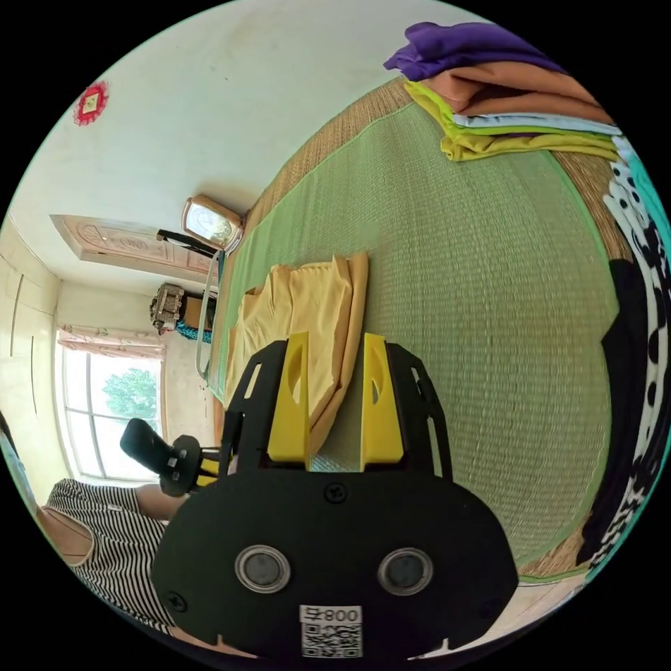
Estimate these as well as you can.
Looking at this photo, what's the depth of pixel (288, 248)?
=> 471 mm.
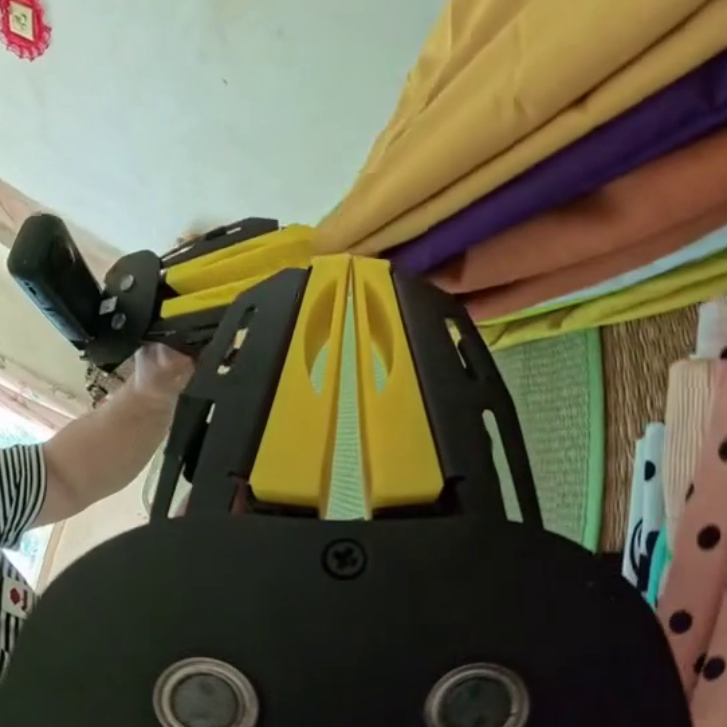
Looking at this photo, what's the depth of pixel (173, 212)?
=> 1083 mm.
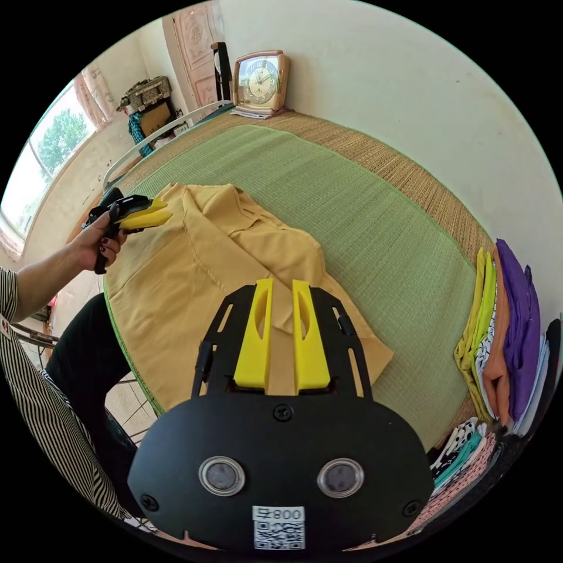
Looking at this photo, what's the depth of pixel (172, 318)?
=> 247 mm.
